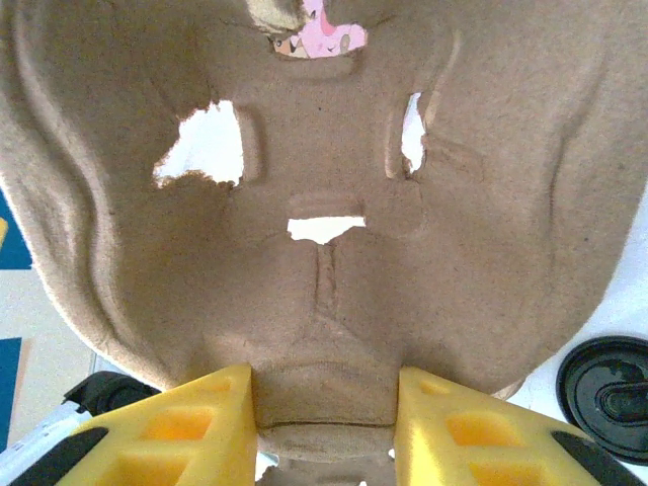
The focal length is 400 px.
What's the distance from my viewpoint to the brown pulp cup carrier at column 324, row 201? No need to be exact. 4in.
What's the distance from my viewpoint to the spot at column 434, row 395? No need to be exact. 3in.
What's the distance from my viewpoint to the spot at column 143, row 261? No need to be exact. 3in.
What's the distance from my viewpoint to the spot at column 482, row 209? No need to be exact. 3in.
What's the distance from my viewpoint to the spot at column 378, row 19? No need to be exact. 3in.
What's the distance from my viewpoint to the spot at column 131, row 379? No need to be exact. 21in.
